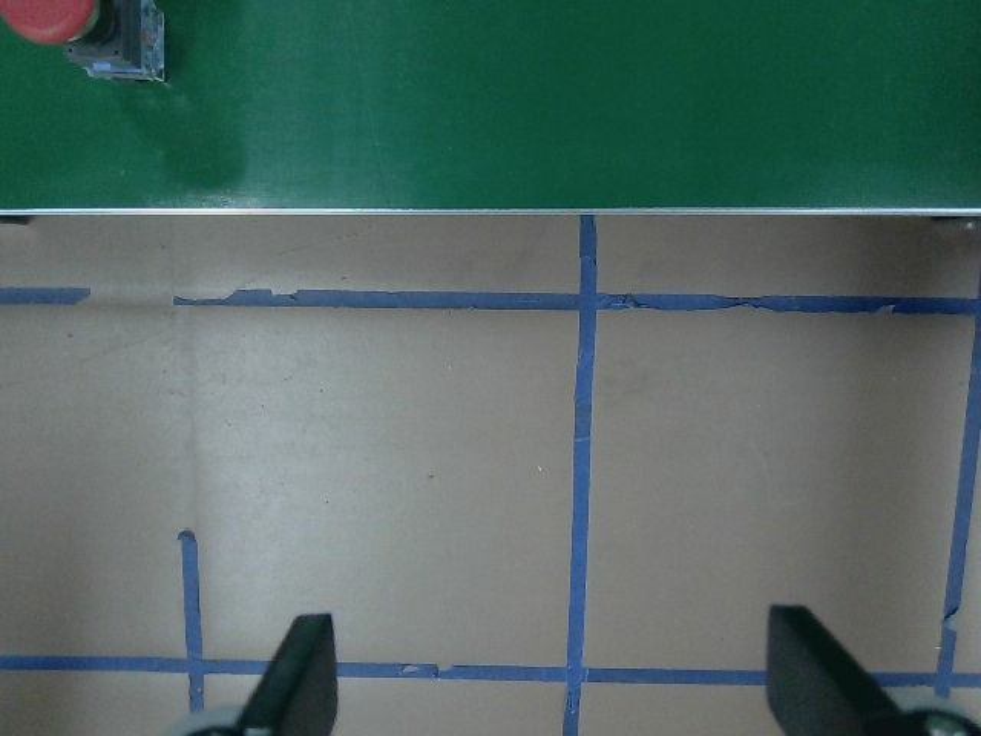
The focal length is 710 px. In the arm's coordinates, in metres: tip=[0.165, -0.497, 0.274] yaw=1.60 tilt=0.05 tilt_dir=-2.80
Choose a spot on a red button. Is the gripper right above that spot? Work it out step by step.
Red button: at (59, 23)
Going straight down, the gripper lands at: (521, 432)
Offset right in the picture ≈ -0.182 m
Offset up in the picture ≈ 0.190 m
Picture right, in the arm's axes = (cos(yaw), sin(yaw)) = (cos(1.60), sin(1.60)) = (-0.029, 1.000)
Picture up, in the arm's axes = (-sin(yaw), cos(yaw)) = (-1.000, -0.029)
Move = offset right × picture right + offset up × picture up = -0.182 × (-0.029, 1.000) + 0.190 × (-1.000, -0.029) = (-0.185, -0.188) m
Target = tip + move = (0.165, -0.497) + (-0.185, -0.188) = (-0.020, -0.685) m
Length of the move = √((-0.185)² + (-0.188)²) = 0.264 m
Lined up (within 0.02 m)? 0.264 ≥ 0.02, so no
